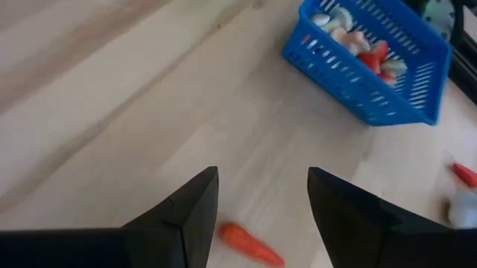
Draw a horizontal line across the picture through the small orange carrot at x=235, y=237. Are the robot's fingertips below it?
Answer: No.
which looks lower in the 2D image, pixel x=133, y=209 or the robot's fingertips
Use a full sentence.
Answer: In the 2D image, pixel x=133, y=209 appears lower than the robot's fingertips.
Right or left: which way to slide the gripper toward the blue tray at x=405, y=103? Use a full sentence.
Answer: Relative to the end effector, the blue tray falls on the right.
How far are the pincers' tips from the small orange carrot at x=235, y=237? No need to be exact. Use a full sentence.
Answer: The small orange carrot at x=235, y=237 lies roughly 8 centimetres from the fingertips.
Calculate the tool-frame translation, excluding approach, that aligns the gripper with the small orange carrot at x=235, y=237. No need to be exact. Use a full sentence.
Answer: Aligning the claw with the small orange carrot at x=235, y=237 in the gripper's frame takes 1 centimetre left and 7 centimetres down.
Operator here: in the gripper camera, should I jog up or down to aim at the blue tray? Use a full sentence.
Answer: To point straight at the blue tray, the robot's hand shifts in its camera picture up.
